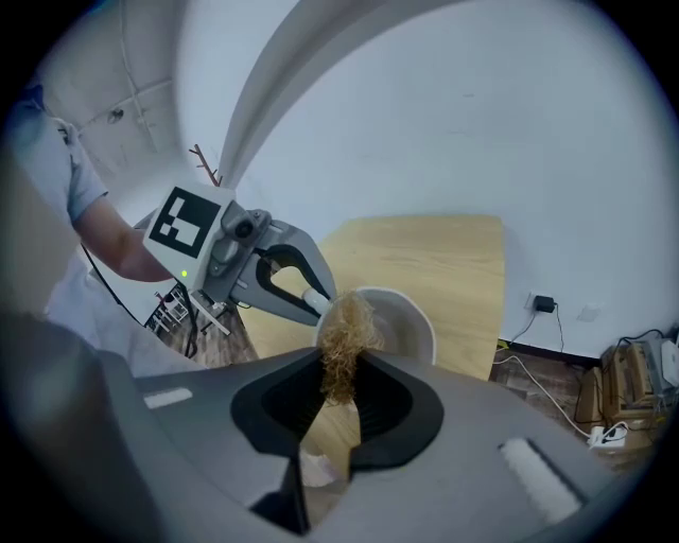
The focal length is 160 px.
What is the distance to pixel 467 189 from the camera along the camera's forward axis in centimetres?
36.9

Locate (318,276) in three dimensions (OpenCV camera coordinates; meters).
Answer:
(-0.023, 0.007, 0.160)

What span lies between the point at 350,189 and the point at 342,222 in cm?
19.9

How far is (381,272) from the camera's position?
1.146ft

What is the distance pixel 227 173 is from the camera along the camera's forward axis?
4.111 feet

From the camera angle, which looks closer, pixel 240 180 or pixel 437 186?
pixel 437 186

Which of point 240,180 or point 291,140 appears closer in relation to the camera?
point 291,140

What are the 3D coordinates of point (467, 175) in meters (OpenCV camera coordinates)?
(0.355, -0.266, 0.345)

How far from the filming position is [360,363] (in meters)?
0.092

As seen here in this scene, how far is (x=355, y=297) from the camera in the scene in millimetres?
105

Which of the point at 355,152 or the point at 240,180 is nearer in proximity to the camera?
the point at 355,152

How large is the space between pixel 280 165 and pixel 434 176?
813mm

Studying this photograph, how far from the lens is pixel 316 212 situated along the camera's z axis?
890 millimetres

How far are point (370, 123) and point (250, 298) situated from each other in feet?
1.944

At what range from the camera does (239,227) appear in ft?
0.432

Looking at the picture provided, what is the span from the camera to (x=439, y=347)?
0.588 ft

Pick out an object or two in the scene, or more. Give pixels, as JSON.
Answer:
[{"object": "cup", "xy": [408, 319]}]

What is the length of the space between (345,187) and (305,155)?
26.1cm
